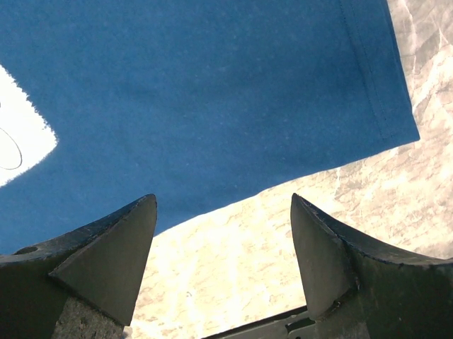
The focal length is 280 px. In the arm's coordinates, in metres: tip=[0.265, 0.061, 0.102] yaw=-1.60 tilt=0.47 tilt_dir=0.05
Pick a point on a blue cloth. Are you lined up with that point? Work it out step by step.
Blue cloth: at (200, 104)
Going straight down, the gripper lands at: (231, 146)
Error right in the image ≈ -0.024 m
Error up in the image ≈ 0.035 m
Image right, in the arm's axes = (cos(yaw), sin(yaw)) = (cos(-1.60), sin(-1.60)) = (-0.029, -1.000)
Image up, in the arm's axes = (-sin(yaw), cos(yaw)) = (1.000, -0.029)
Move = error right * image right + error up * image up = -0.024 * (-0.029, -1.000) + 0.035 * (1.000, -0.029) = (0.036, 0.023) m
Target = tip + move = (0.265, 0.061) + (0.036, 0.023) = (0.301, 0.084) m
Distance to move = sqrt(0.036^2 + 0.023^2) = 0.043 m
Lined up (within 0.02 m)? 0.043 >= 0.02, so no
